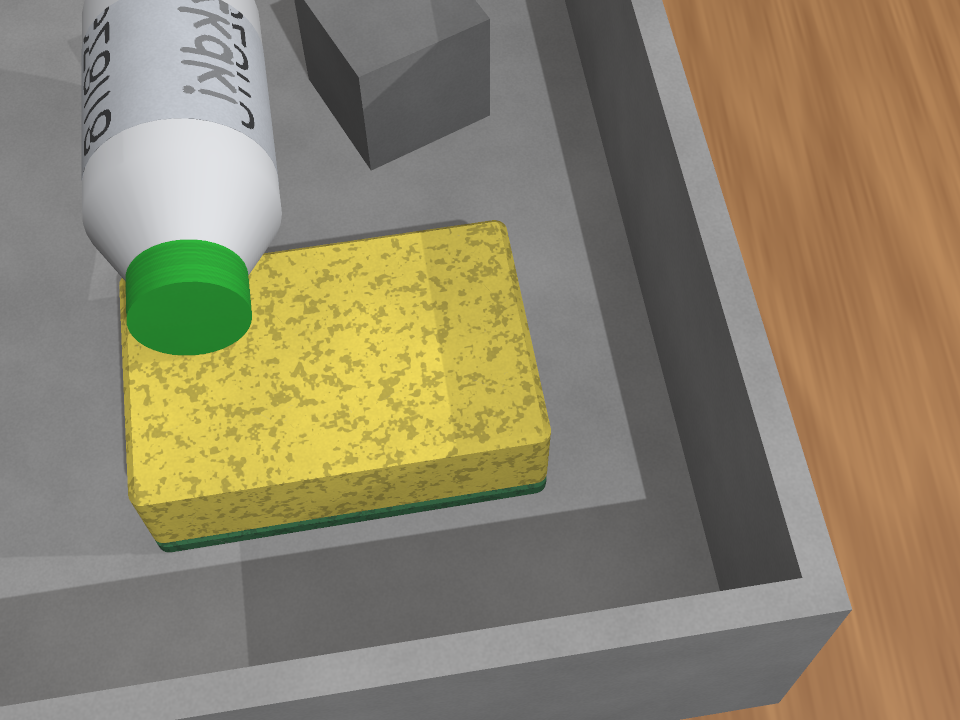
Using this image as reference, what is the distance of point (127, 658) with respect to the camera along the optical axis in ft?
1.073

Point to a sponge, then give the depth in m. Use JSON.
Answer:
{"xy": [343, 394], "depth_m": 0.324}

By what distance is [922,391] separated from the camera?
1.200 ft

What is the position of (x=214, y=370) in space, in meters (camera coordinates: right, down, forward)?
(-0.068, 0.003, 0.327)

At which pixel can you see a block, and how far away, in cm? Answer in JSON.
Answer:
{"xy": [397, 69], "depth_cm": 37.0}

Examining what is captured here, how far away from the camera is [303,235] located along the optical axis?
1.278ft

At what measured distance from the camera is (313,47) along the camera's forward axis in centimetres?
39.4

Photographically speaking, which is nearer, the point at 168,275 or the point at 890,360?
the point at 168,275

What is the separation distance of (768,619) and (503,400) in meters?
0.093

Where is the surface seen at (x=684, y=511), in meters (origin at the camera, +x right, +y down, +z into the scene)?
(0.055, 0.041, 0.345)

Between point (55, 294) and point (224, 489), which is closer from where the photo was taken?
point (224, 489)

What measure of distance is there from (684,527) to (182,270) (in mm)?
146

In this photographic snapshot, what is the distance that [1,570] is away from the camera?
13.33 inches

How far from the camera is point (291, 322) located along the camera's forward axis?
0.334m

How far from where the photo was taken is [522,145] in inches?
15.96

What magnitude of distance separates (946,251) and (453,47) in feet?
0.526

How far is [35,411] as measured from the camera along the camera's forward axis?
36.1cm

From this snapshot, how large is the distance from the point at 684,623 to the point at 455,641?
0.046 metres

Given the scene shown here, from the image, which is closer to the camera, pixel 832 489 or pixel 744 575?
pixel 744 575
